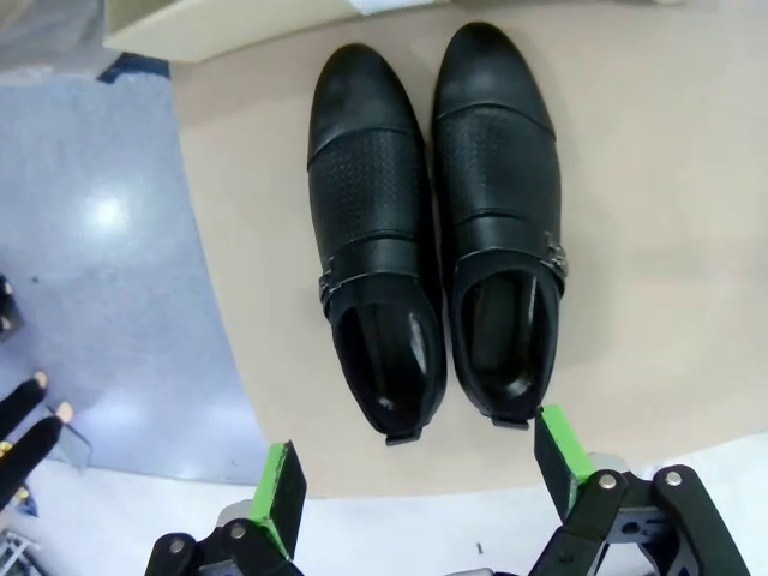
Operator: width of the glossy black shoes near (x=375, y=240) (centimeters)? Digits only. If it isn't there, say "can't see it".
Robot: 7.9
